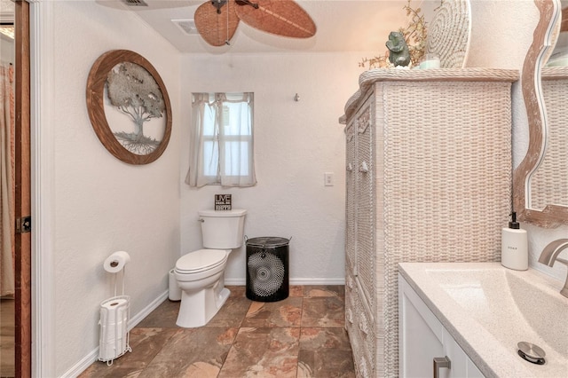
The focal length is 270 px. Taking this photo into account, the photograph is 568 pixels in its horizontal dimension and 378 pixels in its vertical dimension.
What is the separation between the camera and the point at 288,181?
276cm

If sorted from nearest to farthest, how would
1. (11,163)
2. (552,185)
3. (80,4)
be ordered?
(552,185)
(11,163)
(80,4)

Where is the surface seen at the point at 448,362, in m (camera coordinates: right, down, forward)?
(0.39, 0.41, 0.64)

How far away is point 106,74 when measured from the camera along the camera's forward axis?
1.77 m

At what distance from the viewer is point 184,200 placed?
9.20 feet

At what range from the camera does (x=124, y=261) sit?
67.6 inches

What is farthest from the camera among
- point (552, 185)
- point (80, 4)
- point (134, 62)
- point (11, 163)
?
point (134, 62)

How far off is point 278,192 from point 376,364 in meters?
1.87

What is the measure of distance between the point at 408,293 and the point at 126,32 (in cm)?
244

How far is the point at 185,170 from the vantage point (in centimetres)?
281

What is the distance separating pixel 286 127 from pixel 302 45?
76cm

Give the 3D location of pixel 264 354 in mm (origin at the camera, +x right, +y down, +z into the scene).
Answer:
(-126, 1047, 1716)

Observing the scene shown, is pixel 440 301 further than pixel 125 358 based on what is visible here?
No

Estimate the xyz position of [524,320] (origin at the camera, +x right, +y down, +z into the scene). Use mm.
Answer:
(711, 389, 800)

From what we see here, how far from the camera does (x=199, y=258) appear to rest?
218 cm

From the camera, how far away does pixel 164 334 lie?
1.96 metres

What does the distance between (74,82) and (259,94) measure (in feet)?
5.10

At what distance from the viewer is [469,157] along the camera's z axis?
3.48 ft

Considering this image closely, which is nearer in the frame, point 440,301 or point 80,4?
point 440,301

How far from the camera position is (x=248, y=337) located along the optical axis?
1894 millimetres

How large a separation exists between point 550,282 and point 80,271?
85.1 inches

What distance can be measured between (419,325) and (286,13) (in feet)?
5.92

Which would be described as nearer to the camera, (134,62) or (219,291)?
(134,62)
